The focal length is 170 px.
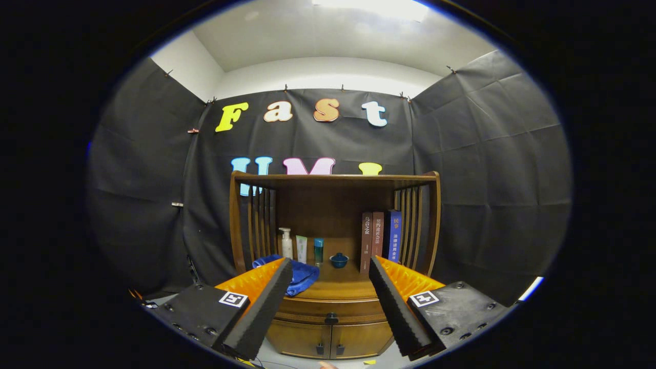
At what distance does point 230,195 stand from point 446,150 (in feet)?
3.908

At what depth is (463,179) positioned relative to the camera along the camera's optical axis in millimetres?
745

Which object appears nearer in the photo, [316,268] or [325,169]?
[316,268]

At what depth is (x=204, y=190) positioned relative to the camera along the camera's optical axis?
1.018 m

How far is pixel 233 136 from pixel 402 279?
1427mm

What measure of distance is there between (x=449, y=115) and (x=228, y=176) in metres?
1.671

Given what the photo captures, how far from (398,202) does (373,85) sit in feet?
4.962

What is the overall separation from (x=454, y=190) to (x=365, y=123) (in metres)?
0.860

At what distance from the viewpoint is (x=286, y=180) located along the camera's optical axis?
0.433 m

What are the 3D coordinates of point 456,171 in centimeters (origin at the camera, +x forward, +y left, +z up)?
(80.0, -75.5, 13.8)

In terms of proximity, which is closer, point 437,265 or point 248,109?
point 437,265

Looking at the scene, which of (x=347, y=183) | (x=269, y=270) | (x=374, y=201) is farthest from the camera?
(x=374, y=201)

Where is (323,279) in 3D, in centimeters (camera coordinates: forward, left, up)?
(50.6, 2.9, -34.7)

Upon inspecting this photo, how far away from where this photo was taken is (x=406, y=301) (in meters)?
0.067

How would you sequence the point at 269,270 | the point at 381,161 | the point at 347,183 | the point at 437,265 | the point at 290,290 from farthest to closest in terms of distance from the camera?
the point at 381,161 → the point at 437,265 → the point at 347,183 → the point at 290,290 → the point at 269,270

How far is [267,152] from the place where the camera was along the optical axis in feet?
3.647

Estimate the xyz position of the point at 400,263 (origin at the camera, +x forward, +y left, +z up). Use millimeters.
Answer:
(552, -265, -319)

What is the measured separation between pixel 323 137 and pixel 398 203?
775 millimetres

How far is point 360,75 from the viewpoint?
1.429 meters

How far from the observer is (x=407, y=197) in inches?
22.62

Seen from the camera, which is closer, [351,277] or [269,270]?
[269,270]

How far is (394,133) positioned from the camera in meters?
1.198

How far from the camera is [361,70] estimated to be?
1.458 metres
